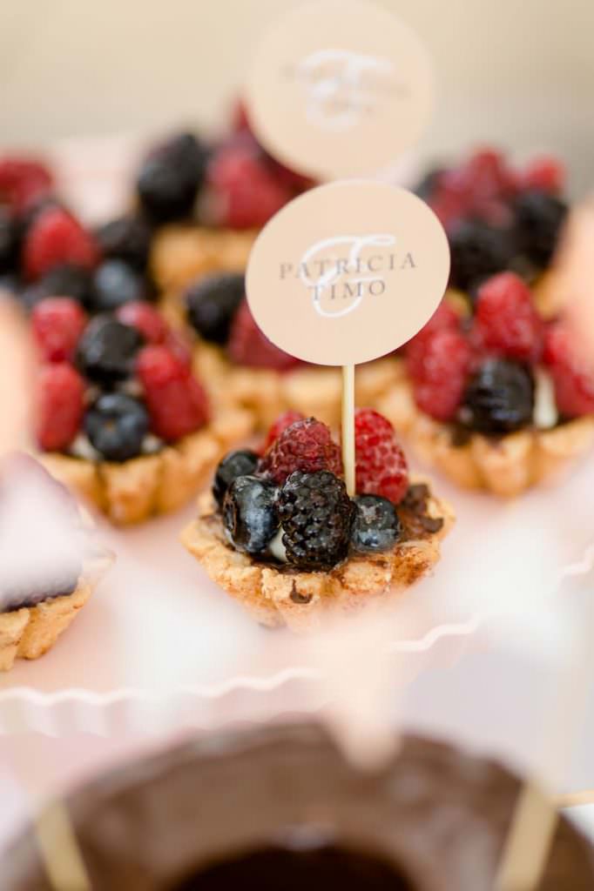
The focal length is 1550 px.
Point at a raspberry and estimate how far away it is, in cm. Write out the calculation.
Pixel: (379, 457)
Opposite edges: (366, 408), (395, 504)
Apparent span = sqrt((395 - 366)^2 + (504 - 408)^2) = 100 px
True span ≈ 2.1 cm
Distance from the camera = focal length * true span / apparent span = 1550 * 2.1 / 100 = 32.5 cm
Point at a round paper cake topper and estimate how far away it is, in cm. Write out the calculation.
Pixel: (347, 272)
Opposite edges: (255, 316), (441, 228)
Apparent span = sqrt((441 - 255)^2 + (316 - 228)^2) = 206 px
True span ≈ 4.0 cm
Distance from the camera = focal length * true span / apparent span = 1550 * 4.0 / 206 = 30.1 cm
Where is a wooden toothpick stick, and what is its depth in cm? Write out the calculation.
Pixel: (348, 427)
Opposite edges: (347, 365), (351, 497)
Apparent span = sqrt((351 - 347)^2 + (497 - 365)^2) = 132 px
True span ≈ 2.7 cm
Distance from the camera = focal length * true span / apparent span = 1550 * 2.7 / 132 = 31.7 cm
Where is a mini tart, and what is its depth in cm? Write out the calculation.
Pixel: (328, 586)
Opposite edges: (213, 579), (438, 554)
Apparent span = sqrt((438 - 213)^2 + (579 - 554)^2) = 226 px
True span ≈ 4.7 cm
Distance from the camera = focal length * true span / apparent span = 1550 * 4.7 / 226 = 32.2 cm
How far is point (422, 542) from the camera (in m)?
0.329
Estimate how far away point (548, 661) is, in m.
0.400
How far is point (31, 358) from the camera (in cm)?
41.5
